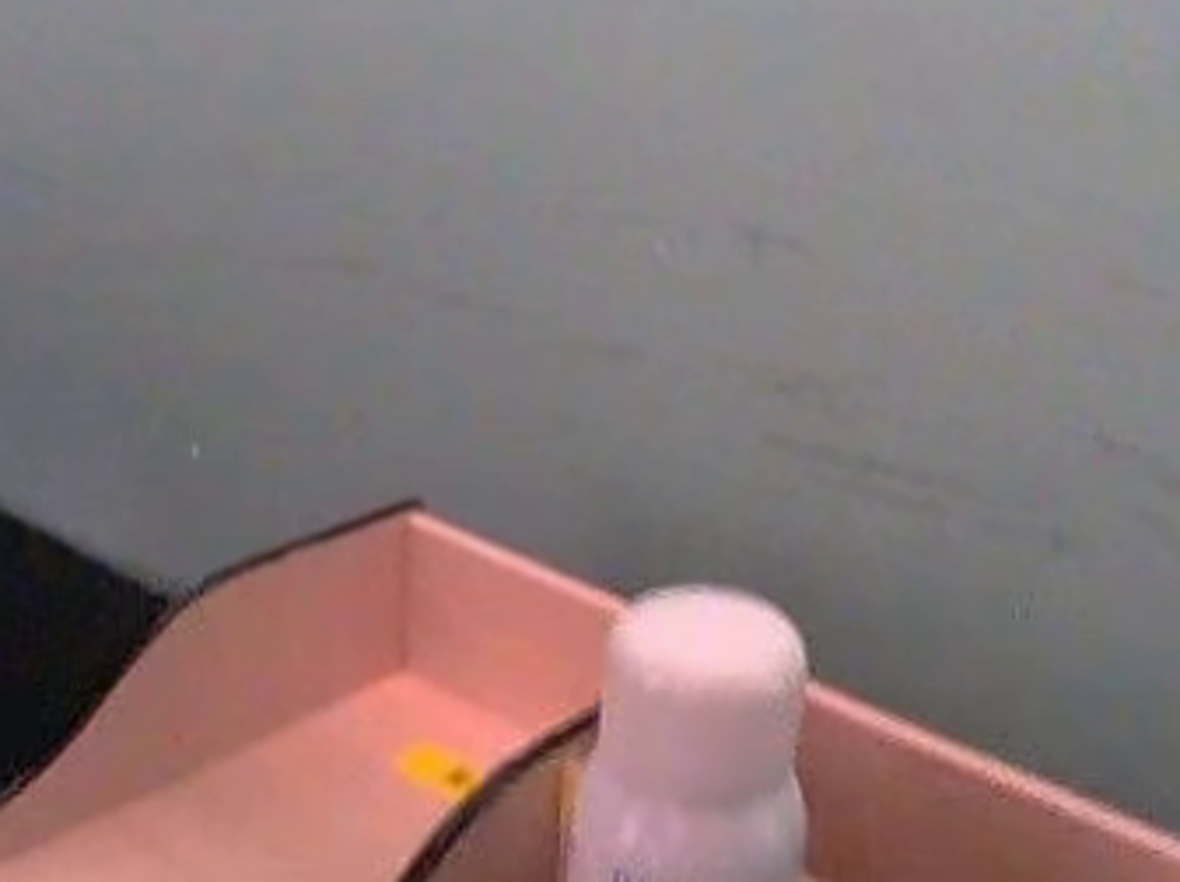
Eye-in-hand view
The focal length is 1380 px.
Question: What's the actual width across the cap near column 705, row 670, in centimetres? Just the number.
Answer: 3.3

